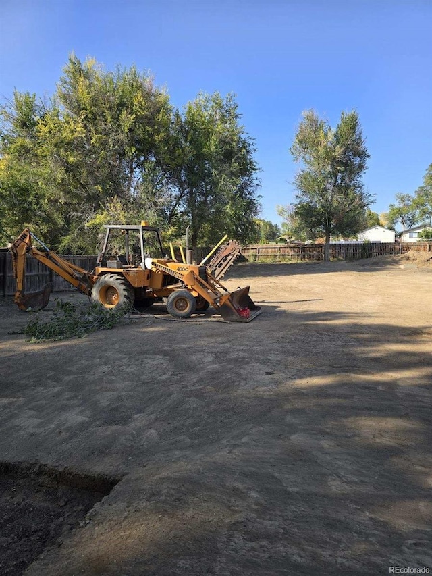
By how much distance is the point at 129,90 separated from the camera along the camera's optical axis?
23453mm

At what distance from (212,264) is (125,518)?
9.78 m

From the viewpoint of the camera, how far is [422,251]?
38.7 metres

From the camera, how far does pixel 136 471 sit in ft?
11.3

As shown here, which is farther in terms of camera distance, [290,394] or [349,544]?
[290,394]

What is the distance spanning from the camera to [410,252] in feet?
123

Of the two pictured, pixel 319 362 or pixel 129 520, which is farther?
pixel 319 362

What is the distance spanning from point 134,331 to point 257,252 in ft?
116

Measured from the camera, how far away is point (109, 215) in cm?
2209

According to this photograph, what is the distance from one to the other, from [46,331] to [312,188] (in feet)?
115

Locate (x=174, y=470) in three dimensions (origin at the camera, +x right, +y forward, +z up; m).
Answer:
(-0.31, 3.23, -1.36)

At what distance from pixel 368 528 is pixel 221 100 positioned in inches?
1258

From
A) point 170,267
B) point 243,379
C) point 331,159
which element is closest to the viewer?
point 243,379

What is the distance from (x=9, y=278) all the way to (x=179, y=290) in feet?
24.3

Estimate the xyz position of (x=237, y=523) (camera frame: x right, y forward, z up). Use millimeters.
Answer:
(121, 2459, -1344)

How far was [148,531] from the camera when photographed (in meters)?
2.43

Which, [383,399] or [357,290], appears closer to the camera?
[383,399]

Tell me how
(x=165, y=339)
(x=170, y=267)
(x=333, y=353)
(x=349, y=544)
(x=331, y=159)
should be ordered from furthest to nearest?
(x=331, y=159)
(x=170, y=267)
(x=165, y=339)
(x=333, y=353)
(x=349, y=544)

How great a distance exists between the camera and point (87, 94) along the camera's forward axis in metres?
22.7

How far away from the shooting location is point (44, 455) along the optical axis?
12.9 ft

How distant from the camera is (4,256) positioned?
15.0 m

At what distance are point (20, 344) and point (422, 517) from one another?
7673 mm

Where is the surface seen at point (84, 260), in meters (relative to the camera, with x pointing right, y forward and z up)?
(-6.26, 20.55, 1.29)
